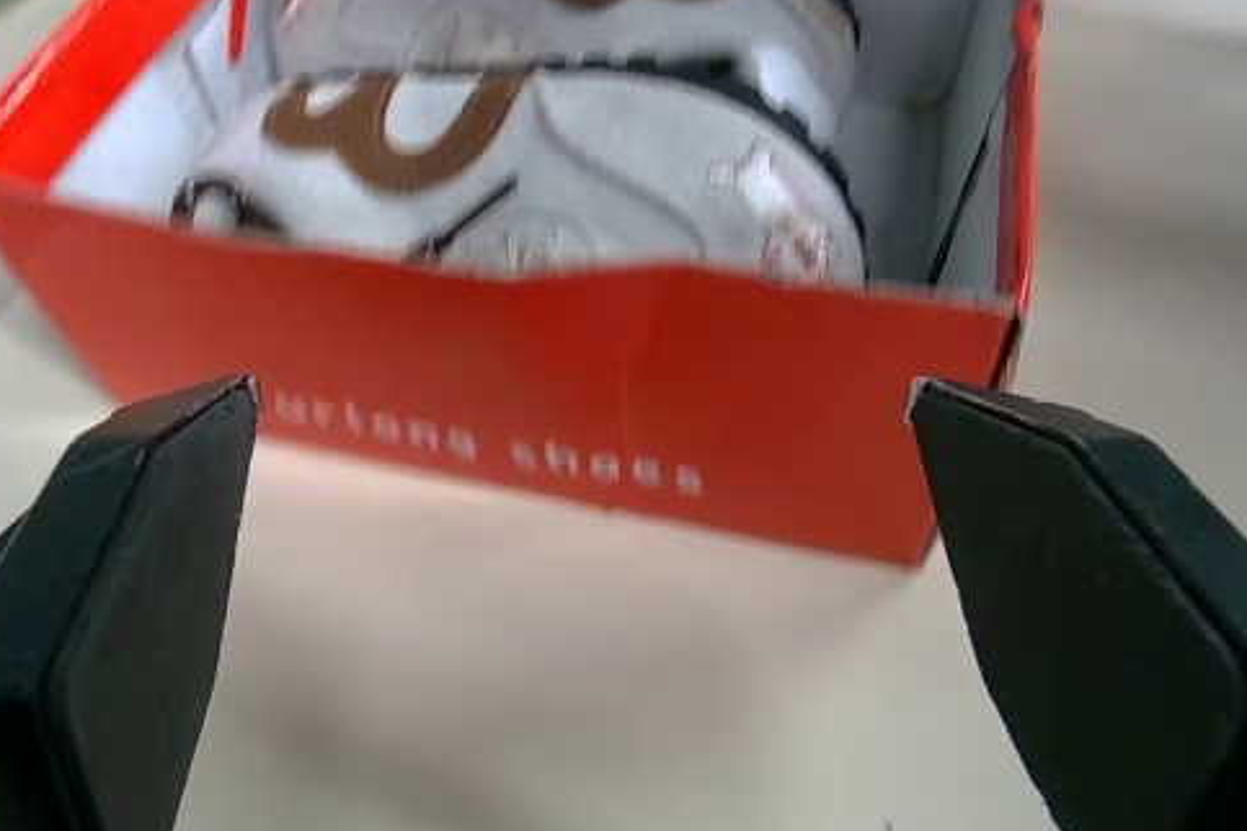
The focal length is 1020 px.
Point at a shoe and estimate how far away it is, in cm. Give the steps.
Location: (551, 166)
Opposite edges: (206, 161), (841, 176)
Apparent size = sqrt((841 - 206)^2 + (176 - 161)^2) = 635 px
Actual size ≈ 13.5 cm
Depth = focal length * actual size / apparent size = 1020 * 13.5 / 635 = 21.7 cm
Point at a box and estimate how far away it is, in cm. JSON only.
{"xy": [685, 393], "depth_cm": 17.4}
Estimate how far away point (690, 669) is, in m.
0.189
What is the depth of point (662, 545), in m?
0.207
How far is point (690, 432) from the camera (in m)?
0.183
